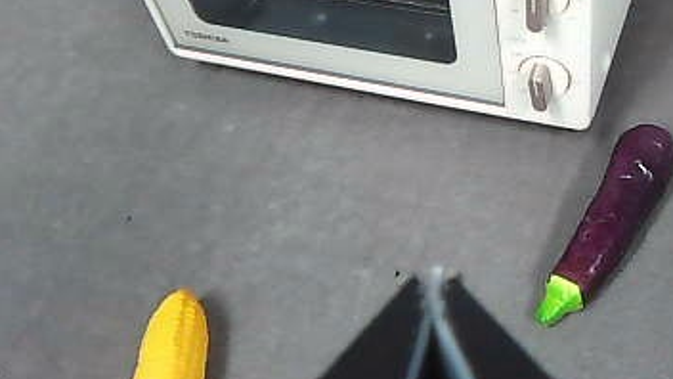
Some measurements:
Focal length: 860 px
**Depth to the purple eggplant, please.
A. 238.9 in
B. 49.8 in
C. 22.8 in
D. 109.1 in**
C

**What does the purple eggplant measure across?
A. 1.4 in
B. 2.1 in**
A

